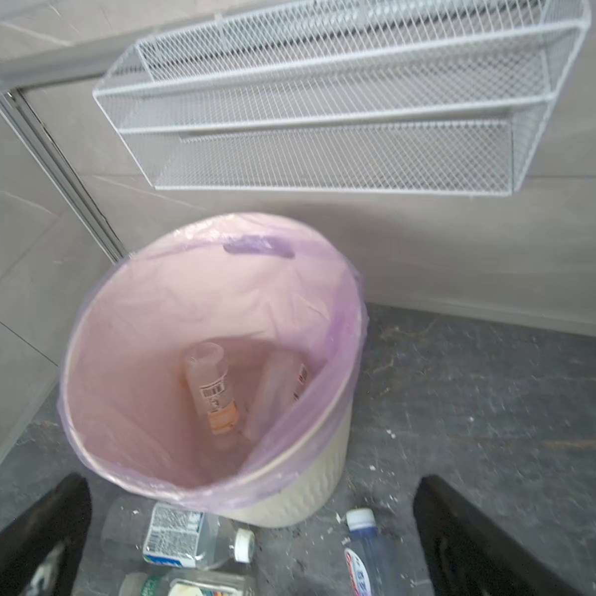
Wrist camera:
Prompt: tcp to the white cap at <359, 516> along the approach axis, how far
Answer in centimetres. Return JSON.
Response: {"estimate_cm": 17.9}

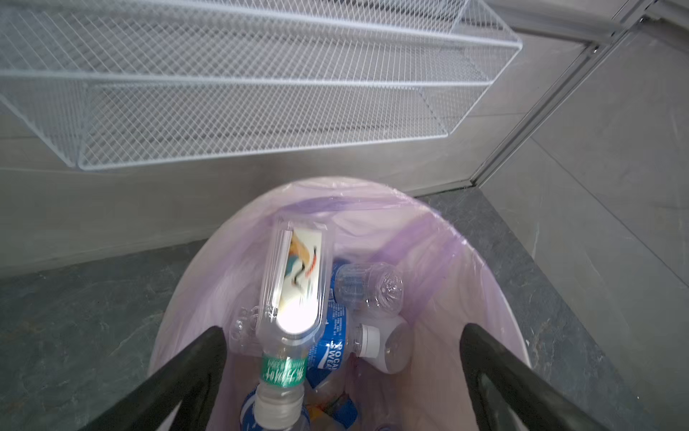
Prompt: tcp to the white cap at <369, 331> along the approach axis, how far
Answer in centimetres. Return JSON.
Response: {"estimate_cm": 11.6}

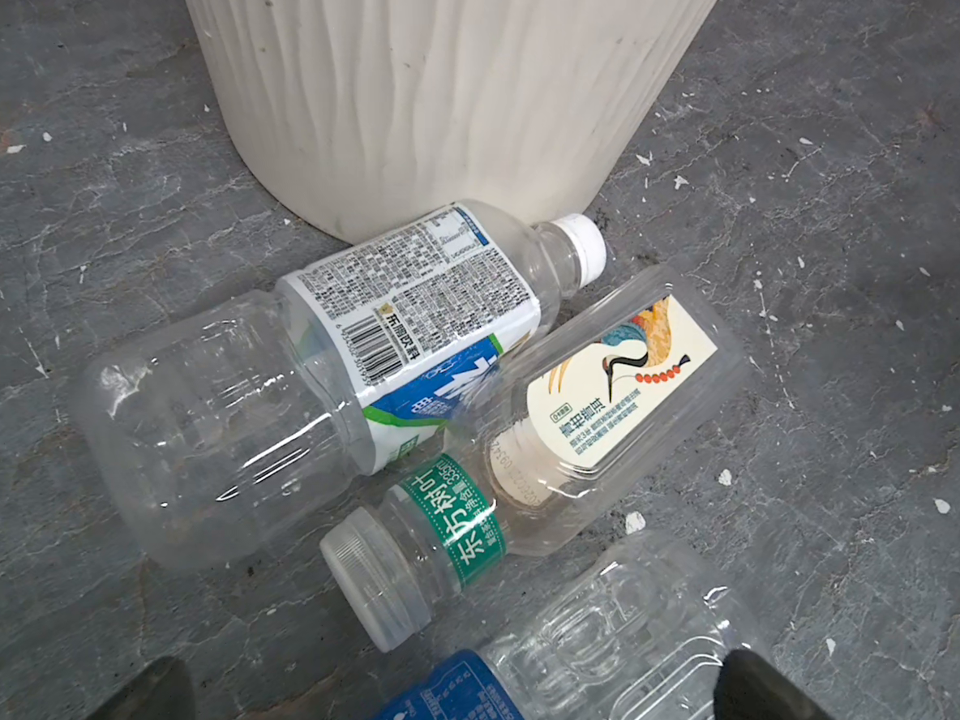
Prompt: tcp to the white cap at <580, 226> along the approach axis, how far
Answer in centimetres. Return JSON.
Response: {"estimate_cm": 17.0}

